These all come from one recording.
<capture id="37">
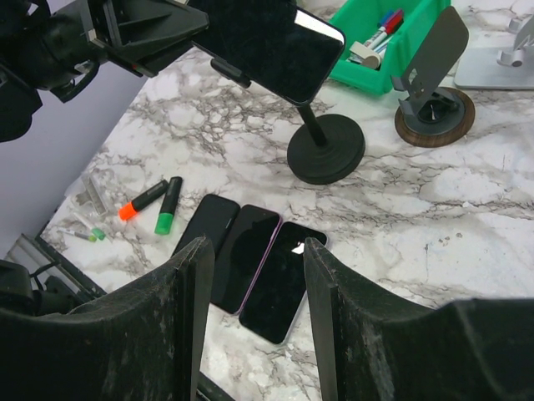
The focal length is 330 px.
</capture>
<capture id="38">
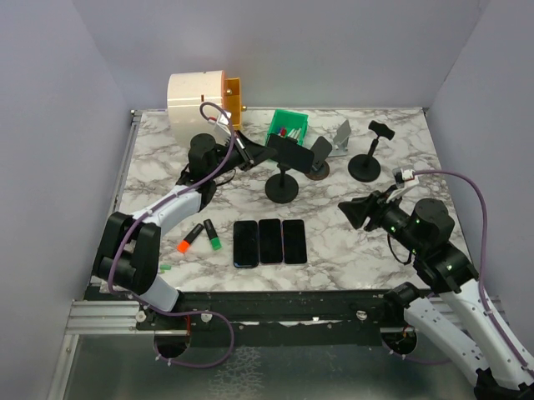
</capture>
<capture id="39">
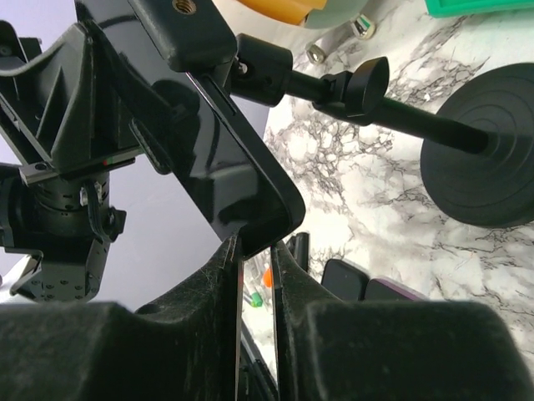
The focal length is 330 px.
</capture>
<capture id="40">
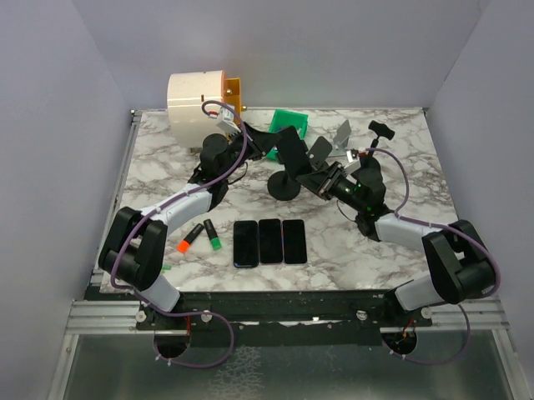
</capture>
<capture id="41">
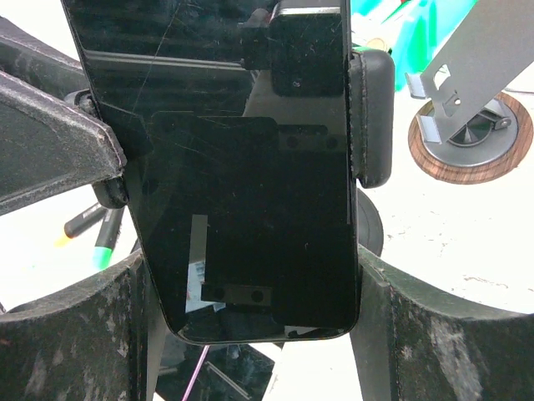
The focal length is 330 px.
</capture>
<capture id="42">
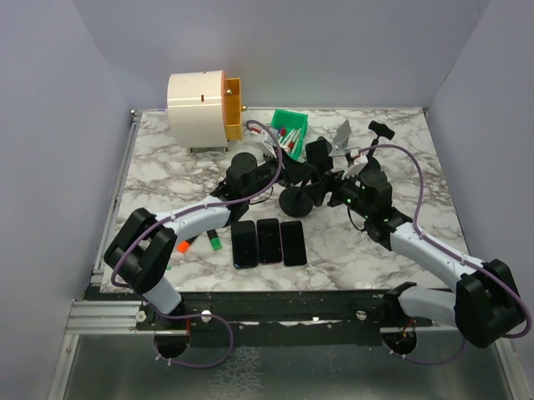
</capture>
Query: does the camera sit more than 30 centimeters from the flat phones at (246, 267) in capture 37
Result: yes
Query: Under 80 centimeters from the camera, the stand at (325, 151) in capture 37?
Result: yes
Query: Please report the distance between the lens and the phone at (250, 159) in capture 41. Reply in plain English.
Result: Along the camera's viewing axis, the phone at (250, 159) in capture 41 is 9.3 centimeters out.
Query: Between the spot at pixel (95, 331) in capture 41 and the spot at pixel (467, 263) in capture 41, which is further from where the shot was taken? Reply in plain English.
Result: Measured from the camera, the farther of the spot at pixel (467, 263) in capture 41 and the spot at pixel (95, 331) in capture 41 is the spot at pixel (467, 263) in capture 41.
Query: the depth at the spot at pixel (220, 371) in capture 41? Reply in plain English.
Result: The picture puts the spot at pixel (220, 371) in capture 41 at a depth of 29.3 centimeters.
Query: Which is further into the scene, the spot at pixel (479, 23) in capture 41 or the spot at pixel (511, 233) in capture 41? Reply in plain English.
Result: Out of the spot at pixel (479, 23) in capture 41 and the spot at pixel (511, 233) in capture 41, the one further from the camera is the spot at pixel (511, 233) in capture 41.
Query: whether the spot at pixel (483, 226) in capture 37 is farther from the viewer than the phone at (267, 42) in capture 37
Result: yes
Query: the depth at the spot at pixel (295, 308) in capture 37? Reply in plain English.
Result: The distance from the camera to the spot at pixel (295, 308) in capture 37 is 38.4 centimeters.
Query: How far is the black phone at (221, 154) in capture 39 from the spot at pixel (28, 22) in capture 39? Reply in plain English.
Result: The direct distance between the black phone at (221, 154) in capture 39 and the spot at pixel (28, 22) in capture 39 works out to 71.5 centimeters.
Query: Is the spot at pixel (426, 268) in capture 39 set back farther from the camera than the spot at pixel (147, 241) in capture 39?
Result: no
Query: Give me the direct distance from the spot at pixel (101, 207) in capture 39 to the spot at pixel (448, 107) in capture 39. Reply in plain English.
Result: The Euclidean distance from the spot at pixel (101, 207) in capture 39 to the spot at pixel (448, 107) in capture 39 measures 29.9 centimeters.
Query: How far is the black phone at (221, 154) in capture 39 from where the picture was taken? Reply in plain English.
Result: Looking through the camera, the black phone at (221, 154) in capture 39 is about 13.6 centimeters away.
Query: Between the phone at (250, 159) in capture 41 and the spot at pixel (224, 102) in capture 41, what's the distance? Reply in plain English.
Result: The distance from the phone at (250, 159) in capture 41 to the spot at pixel (224, 102) in capture 41 is 1.7 centimeters.
